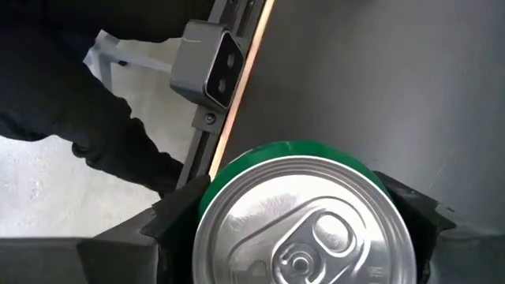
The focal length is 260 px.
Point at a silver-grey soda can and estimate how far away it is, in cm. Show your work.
Position in the image: (302, 226)
Edge pixels: (201, 212), (398, 212)
Apparent size = 398 − 201 = 197 px
Actual size ≈ 5.3 cm
Depth = focal length × actual size ÷ apparent size = 260 × 5.3 ÷ 197 = 7.0 cm
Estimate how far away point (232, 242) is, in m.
0.07
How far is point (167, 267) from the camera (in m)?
0.07
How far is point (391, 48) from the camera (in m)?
0.18
